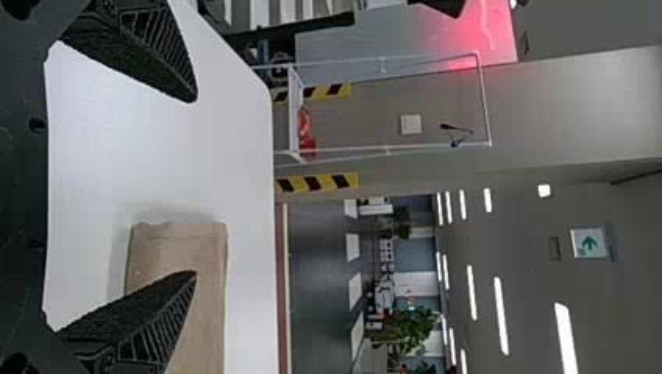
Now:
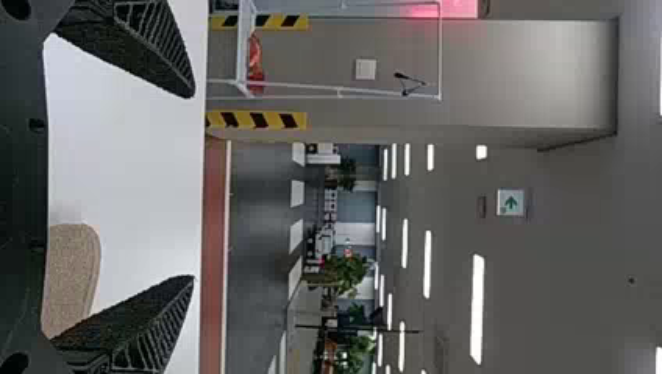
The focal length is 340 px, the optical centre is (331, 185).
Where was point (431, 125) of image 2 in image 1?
[485, 171]
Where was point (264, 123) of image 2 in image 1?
[318, 186]
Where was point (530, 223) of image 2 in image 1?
[616, 265]
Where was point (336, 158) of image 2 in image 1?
[388, 207]
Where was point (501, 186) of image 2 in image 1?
[574, 224]
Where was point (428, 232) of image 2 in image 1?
[497, 279]
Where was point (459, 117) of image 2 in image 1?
[515, 160]
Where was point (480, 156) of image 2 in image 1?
[543, 194]
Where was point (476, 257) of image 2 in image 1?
[559, 307]
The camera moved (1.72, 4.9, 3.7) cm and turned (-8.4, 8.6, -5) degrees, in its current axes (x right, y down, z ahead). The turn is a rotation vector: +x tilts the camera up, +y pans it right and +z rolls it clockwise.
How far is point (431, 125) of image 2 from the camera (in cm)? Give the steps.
Same point in image 1: (485, 171)
Lens distortion: small
Without the rotation = (485, 171) rotated by (8.4, -8.6, 5) degrees = (431, 133)
Parallax in y = 133 - 125 = 8 px, too small to triangulate
Depth ≈ 209.8 cm
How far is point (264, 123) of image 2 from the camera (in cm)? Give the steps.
Same point in image 1: (318, 186)
Lens distortion: small
Without the rotation = (318, 186) rotated by (8.4, -8.6, 5) degrees = (268, 132)
Parallax in y = 132 - 123 = 9 px, too small to triangulate
Depth ≈ 216.0 cm
